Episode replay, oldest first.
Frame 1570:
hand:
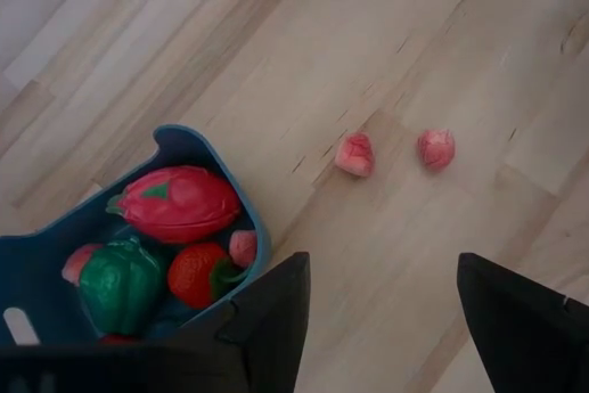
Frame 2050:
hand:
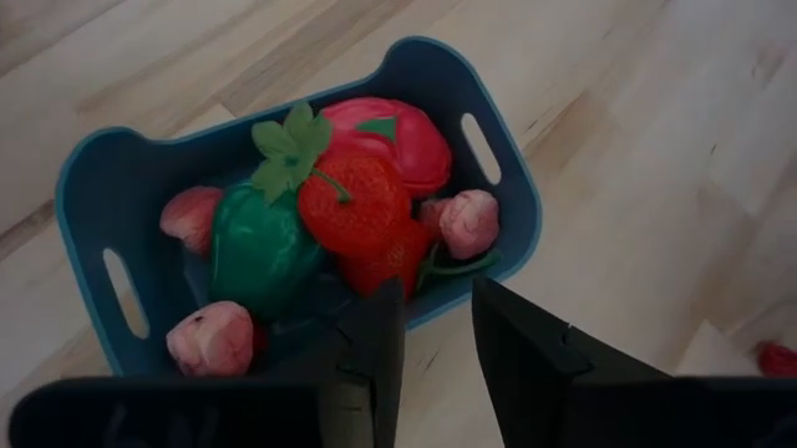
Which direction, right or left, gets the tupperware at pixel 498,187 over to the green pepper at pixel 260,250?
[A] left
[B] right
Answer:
A
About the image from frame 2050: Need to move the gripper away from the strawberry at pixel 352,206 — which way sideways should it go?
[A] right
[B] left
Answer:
A
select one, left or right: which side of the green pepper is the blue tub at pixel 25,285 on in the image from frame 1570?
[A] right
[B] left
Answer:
B
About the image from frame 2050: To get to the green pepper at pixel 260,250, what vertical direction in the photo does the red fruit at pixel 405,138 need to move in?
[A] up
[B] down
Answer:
B
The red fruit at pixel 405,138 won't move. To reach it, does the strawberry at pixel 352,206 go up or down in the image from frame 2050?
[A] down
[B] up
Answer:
B
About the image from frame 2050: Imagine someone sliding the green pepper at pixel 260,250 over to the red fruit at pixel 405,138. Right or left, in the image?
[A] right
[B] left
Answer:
A
